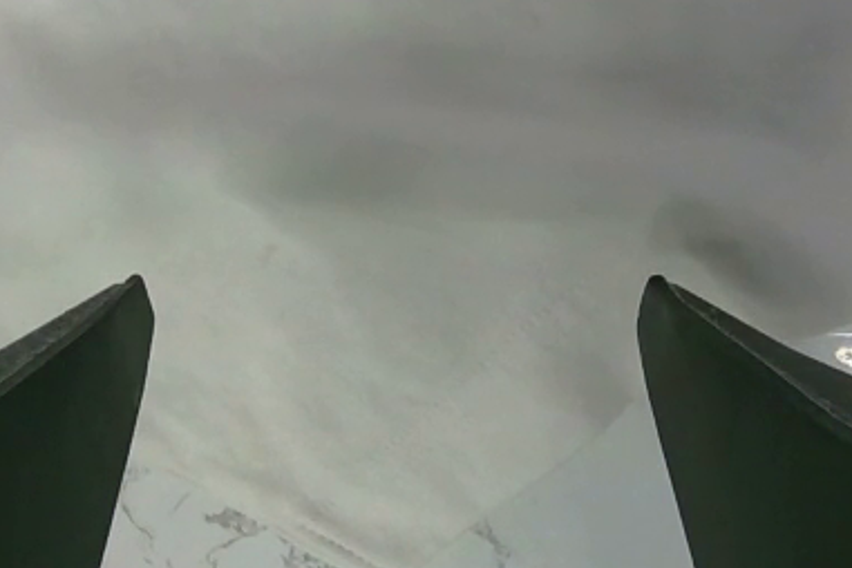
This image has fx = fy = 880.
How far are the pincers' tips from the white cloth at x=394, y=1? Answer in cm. 5.7
